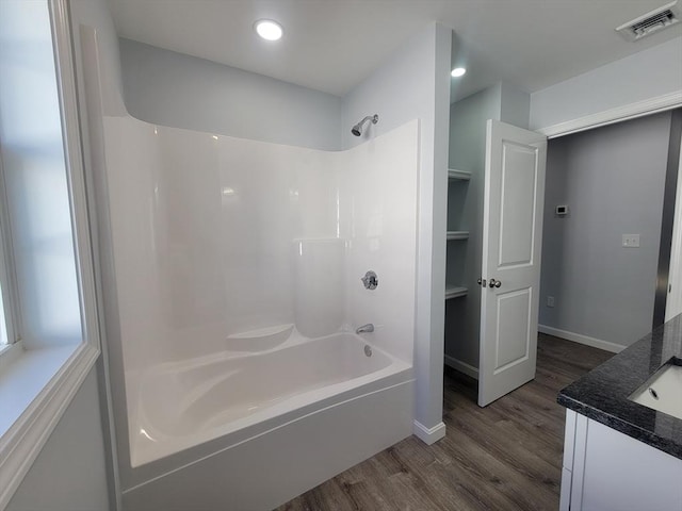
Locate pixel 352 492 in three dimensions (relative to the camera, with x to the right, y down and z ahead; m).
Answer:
(0.06, 1.17, 1.38)

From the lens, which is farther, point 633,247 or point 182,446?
point 633,247

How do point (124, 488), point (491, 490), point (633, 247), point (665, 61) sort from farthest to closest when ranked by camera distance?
point (633, 247), point (665, 61), point (491, 490), point (124, 488)

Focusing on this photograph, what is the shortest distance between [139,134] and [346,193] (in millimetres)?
1412

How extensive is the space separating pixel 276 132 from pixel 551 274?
3380 millimetres

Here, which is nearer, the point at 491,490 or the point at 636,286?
the point at 491,490

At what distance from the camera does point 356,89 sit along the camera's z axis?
2.23 metres

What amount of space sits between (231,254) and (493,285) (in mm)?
1860

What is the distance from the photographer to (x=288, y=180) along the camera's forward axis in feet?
7.17

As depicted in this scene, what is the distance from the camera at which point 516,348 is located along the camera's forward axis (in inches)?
85.7

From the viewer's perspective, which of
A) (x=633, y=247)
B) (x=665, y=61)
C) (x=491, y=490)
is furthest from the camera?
(x=633, y=247)

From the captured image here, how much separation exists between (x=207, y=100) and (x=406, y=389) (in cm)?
232

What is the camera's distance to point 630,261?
271 cm

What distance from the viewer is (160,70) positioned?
177cm

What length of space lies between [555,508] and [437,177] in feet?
5.58

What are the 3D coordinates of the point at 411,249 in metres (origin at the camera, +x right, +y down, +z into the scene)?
(0.44, -0.04, 1.73)

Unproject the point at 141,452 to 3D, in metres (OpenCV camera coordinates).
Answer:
(-0.78, 0.77, 1.08)

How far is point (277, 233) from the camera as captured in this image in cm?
217

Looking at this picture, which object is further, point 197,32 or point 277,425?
point 197,32

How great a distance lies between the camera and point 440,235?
5.41 feet

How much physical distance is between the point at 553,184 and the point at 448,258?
5.79 ft

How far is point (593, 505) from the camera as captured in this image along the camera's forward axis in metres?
0.66

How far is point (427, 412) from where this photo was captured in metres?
1.70
